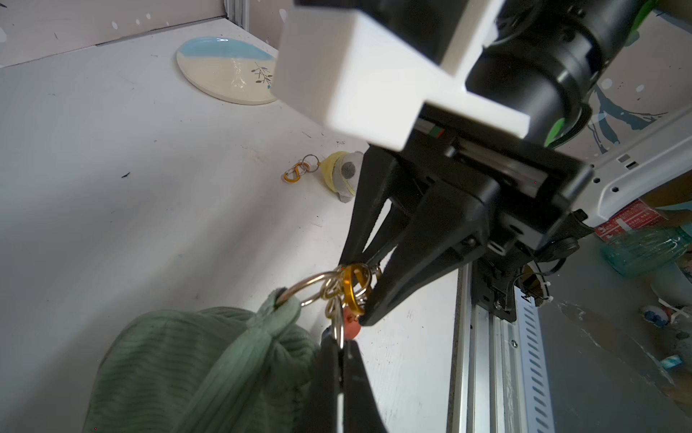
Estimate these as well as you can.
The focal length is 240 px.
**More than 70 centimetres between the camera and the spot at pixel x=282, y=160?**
no

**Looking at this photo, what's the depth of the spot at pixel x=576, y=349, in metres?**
The spot at pixel x=576, y=349 sits about 0.378 metres away.

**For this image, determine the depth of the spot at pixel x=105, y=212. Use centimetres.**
Roughly 26.8 centimetres from the viewpoint.

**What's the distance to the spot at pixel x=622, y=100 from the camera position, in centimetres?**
Approximately 47.7 centimetres.

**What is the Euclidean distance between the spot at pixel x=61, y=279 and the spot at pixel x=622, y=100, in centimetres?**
I get 88.9 centimetres.

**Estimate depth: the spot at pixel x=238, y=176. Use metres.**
The camera is 0.354 metres from the spot at pixel x=238, y=176.

